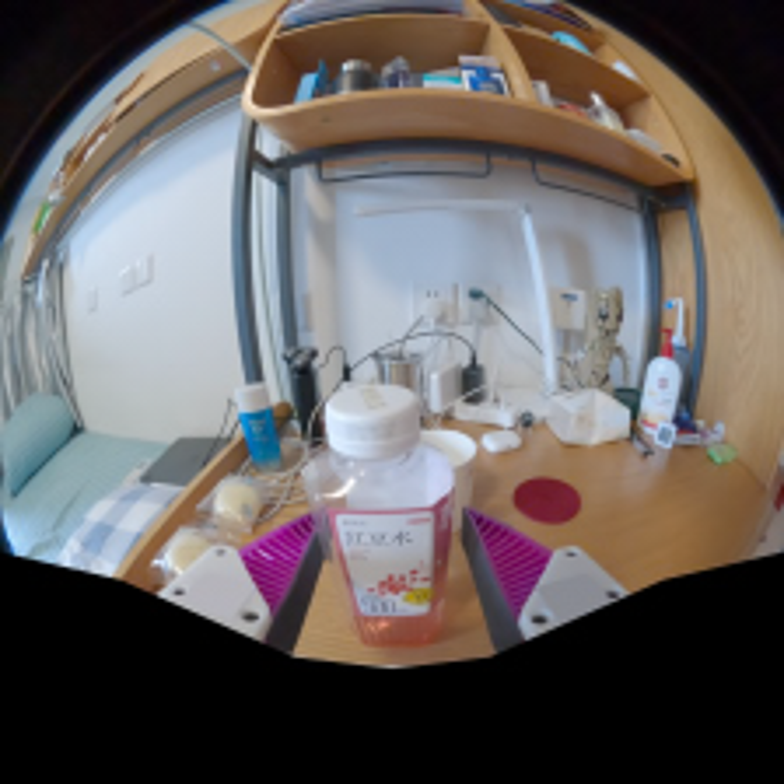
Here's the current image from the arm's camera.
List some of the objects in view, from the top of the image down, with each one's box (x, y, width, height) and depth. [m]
white desk lamp: [354, 200, 206, 196], 0.540 m
silver metal cup: [374, 350, 50, 46], 0.477 m
blue bottle: [234, 382, 50, 90], 0.367 m
white power strip: [455, 402, 67, 25], 0.493 m
white computer mouse: [483, 430, 39, 22], 0.423 m
dark red round coaster: [514, 476, 67, 49], 0.312 m

